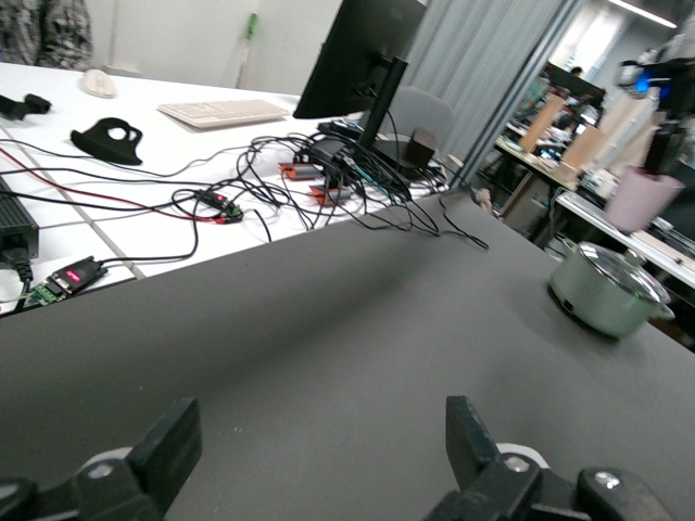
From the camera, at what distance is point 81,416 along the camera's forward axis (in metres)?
0.399

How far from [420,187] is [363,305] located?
27.76 inches

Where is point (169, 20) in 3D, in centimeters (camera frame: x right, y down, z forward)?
(-91.4, -123.9, 210.6)

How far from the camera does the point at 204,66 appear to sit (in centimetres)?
240.3

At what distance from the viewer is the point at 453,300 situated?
874 millimetres

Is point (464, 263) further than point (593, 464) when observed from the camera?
Yes

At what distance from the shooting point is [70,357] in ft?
1.442

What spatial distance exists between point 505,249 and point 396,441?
85.4cm

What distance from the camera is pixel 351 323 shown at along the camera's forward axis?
2.214 feet

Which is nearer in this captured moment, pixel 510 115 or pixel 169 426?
pixel 169 426

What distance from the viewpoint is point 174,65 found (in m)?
2.264

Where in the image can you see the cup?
(642, 199)

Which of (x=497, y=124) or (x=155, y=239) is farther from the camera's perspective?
(x=497, y=124)

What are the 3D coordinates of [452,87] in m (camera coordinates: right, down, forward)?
(0.589, -1.035, 2.437)

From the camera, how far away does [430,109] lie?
2.328 meters

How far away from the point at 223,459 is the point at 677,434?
0.883 metres

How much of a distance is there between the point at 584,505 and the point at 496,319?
2.724 ft

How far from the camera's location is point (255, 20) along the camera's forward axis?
2.462m
